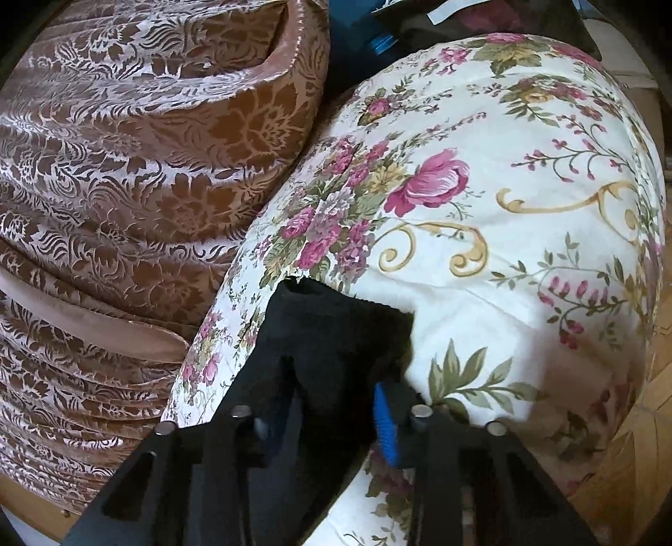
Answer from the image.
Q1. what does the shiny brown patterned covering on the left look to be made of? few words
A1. Shiny woven fabric

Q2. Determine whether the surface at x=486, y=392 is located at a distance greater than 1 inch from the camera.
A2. Yes.

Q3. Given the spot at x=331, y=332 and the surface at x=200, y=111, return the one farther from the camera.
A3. surface at x=200, y=111

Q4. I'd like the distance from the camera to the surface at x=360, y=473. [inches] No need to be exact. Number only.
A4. 4

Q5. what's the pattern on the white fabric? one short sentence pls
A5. It has pink flowers with green leaves and gold scrolls.

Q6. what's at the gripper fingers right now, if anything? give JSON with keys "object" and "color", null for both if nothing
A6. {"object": "cloth", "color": "black"}

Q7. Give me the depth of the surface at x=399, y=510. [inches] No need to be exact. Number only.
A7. 3

